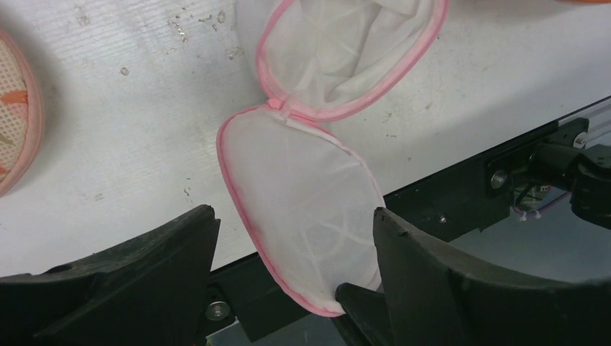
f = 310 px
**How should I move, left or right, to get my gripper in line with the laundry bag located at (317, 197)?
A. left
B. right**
B.

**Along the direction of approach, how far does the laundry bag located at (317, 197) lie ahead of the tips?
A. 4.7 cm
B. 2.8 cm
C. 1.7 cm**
A.

